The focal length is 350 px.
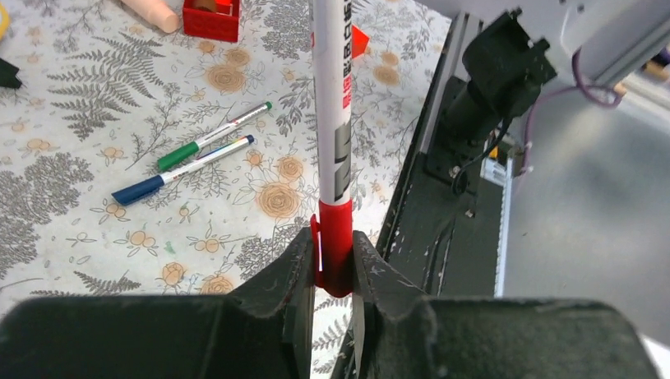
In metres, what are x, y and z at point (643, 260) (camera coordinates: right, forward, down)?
(0.399, 0.447, 0.092)

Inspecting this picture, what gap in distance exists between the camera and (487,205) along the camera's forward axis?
0.422 m

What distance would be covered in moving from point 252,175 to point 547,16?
32.5cm

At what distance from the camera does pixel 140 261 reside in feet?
0.958

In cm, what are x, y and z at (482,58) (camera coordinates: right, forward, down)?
(15.3, 36.6, -13.6)

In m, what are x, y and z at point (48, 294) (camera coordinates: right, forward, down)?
(-0.215, 0.263, 0.079)

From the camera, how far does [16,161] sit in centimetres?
30.6

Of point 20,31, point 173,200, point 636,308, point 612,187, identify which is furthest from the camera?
point 612,187

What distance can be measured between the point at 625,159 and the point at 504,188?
27.4cm

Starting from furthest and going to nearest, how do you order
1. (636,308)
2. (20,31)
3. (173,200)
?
(636,308)
(20,31)
(173,200)

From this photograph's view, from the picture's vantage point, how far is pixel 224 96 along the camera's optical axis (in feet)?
1.329

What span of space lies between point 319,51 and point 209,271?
0.261m

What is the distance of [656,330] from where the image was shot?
15.54 inches

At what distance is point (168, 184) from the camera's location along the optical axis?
333 millimetres

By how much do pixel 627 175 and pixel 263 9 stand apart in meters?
0.600

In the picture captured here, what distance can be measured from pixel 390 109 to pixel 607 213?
32.9cm

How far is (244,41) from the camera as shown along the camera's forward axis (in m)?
0.460

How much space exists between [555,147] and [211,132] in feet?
1.569

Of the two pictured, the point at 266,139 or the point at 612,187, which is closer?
the point at 266,139

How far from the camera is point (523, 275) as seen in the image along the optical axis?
385mm

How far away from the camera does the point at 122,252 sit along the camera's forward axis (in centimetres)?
29.1

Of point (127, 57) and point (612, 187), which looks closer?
point (127, 57)

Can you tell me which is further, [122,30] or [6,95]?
[122,30]
